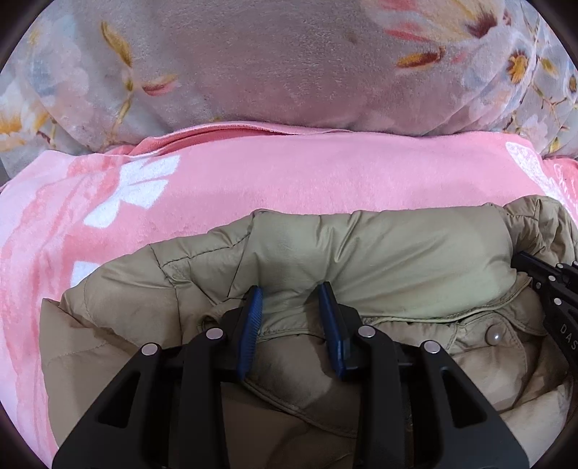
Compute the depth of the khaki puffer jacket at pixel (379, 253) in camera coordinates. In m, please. 0.10 m
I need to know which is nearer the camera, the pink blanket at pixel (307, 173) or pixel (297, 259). pixel (297, 259)
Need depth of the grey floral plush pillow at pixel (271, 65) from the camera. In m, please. 0.16 m
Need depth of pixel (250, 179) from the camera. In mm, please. 174 mm
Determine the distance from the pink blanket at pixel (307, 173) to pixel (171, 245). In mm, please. 116 mm
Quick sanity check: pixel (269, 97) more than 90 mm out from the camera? yes
